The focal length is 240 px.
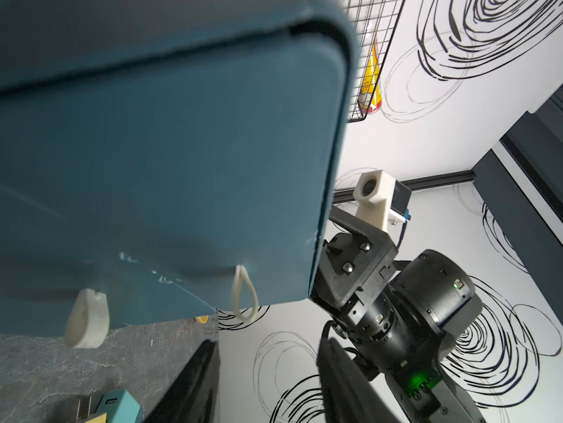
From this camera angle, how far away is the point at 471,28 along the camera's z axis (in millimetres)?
480

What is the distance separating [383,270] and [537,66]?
2.312 feet

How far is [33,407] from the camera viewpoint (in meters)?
0.171

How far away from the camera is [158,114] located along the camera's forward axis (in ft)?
0.142

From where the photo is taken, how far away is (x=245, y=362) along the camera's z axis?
664 millimetres

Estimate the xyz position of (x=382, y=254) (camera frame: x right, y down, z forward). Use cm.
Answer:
(7.4, 3.0, 18.2)

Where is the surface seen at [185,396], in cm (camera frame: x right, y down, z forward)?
(-2.6, 4.6, 6.1)

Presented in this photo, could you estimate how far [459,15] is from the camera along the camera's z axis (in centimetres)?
46.0

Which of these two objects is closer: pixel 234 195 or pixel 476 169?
pixel 234 195

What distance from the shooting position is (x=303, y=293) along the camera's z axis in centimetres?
15.1

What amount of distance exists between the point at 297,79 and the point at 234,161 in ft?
0.068

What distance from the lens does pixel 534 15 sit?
477 mm

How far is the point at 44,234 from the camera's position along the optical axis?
66 mm

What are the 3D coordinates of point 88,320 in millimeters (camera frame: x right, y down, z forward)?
(-85, 45, 99)

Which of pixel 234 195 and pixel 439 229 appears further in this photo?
pixel 439 229

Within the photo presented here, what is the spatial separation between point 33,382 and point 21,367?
16 mm

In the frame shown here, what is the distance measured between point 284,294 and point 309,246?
6.2 centimetres

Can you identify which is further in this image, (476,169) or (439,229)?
(476,169)

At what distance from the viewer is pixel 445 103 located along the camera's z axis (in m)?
0.619

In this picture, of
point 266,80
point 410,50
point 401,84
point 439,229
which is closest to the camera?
point 266,80

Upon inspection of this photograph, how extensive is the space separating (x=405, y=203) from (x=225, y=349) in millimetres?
643

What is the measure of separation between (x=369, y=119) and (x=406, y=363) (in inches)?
21.25

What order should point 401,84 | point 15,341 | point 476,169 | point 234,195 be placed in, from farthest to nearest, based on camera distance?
point 476,169
point 401,84
point 15,341
point 234,195
